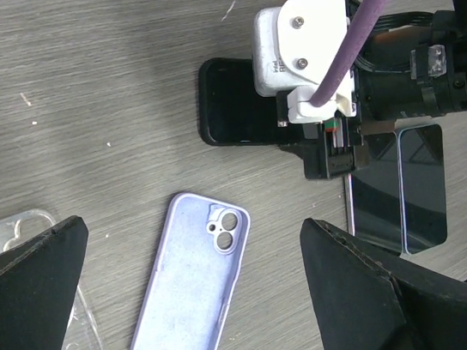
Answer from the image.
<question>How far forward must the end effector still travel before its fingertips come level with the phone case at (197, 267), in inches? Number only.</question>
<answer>2.7</answer>
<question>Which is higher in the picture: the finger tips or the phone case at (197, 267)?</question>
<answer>the finger tips</answer>
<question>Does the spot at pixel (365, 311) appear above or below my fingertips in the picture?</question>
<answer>below</answer>
